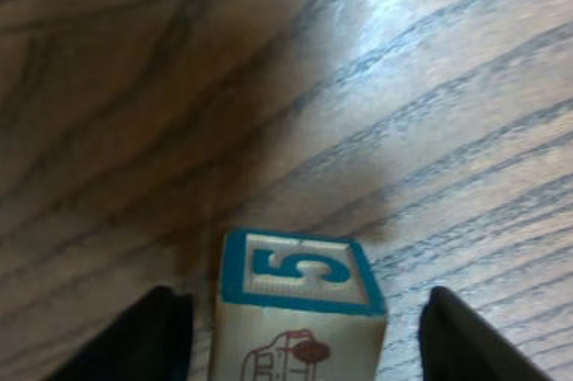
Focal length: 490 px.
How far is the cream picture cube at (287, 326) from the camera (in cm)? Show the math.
Physical size ≈ 2.7 cm
Edges: (217, 319), (382, 336)
Size in pixels = √((382 - 217)² + (336 - 319)²) = 166 px
Depth = focal length × physical size / size in pixels = 490 × 2.7 / 166 = 8.0 cm
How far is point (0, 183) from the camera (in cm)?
10.4
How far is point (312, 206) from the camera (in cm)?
10.9
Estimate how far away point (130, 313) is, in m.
0.080
